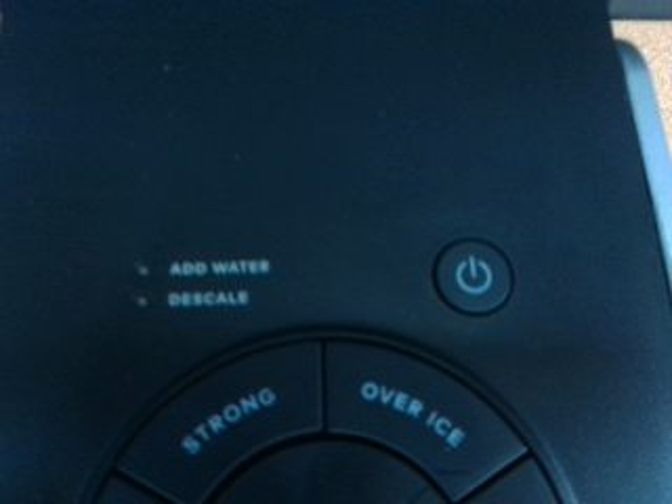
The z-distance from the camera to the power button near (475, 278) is 3.9 inches.
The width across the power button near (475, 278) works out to 0.4 inches.
